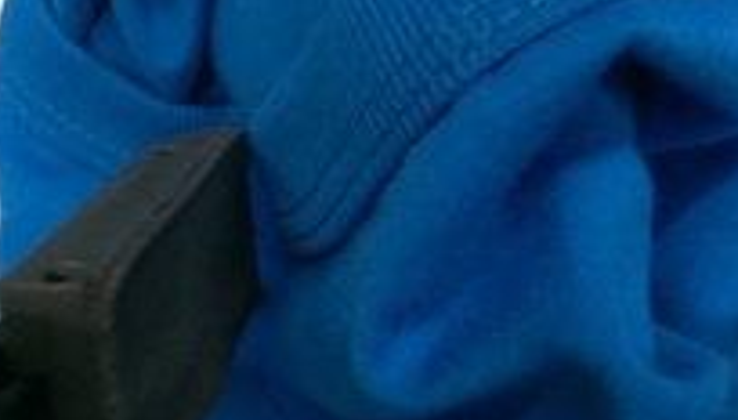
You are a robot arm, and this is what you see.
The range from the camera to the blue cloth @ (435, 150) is 60 mm.
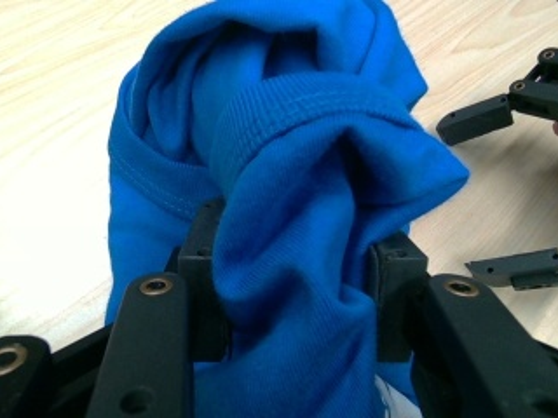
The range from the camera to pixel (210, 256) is 77 mm.
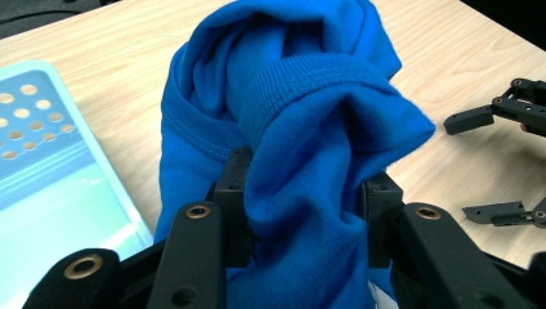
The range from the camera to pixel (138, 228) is 145 mm.
